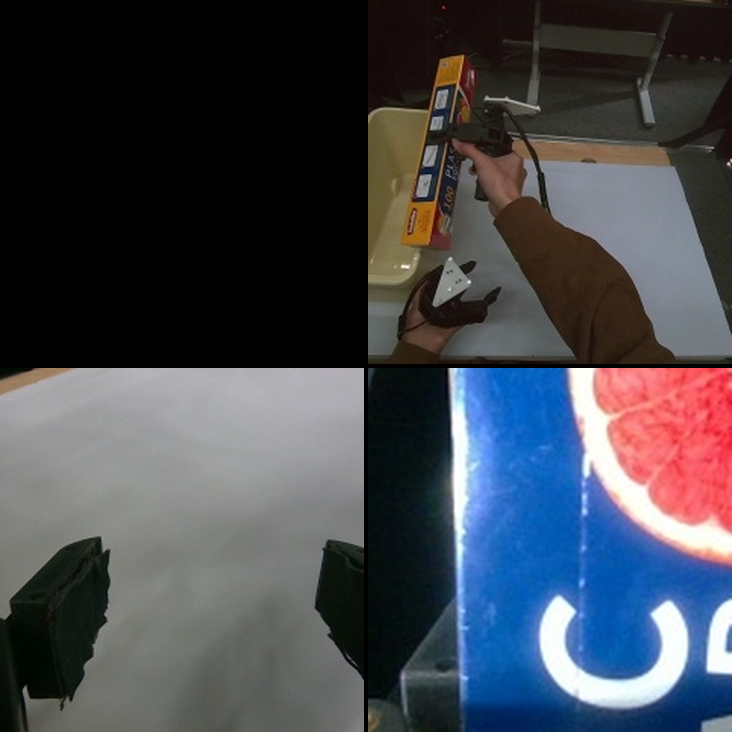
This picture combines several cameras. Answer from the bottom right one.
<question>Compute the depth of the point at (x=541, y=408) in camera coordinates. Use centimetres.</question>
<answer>About 6.2 centimetres</answer>
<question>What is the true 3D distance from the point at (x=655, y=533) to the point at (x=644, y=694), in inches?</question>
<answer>About 0.7 inches</answer>
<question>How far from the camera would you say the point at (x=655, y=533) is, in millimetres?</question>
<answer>About 62 millimetres</answer>
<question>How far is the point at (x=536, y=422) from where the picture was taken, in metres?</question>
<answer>About 0.062 metres</answer>
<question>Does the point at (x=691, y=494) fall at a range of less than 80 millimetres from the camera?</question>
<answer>Yes</answer>
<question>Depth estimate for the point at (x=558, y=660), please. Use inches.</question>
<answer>About 2.7 inches</answer>
